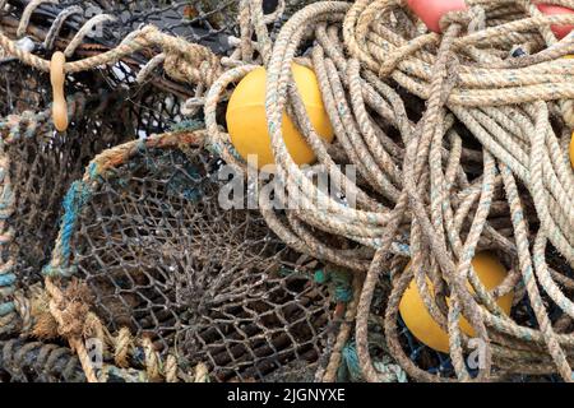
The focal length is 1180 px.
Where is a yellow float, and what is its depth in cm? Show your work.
Location: (426, 320)
Opposite edges: (410, 329), (505, 270)
Size in the image = sqrt((505 - 410)**2 + (329 - 270)**2) = 112 px
Real size ~ 14.0 cm
Depth = focal length * real size / size in the image = 1180 * 14.0 / 112 = 147.5 cm
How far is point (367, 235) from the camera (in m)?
1.45
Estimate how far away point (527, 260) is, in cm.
138.9
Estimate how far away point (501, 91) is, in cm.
143.6
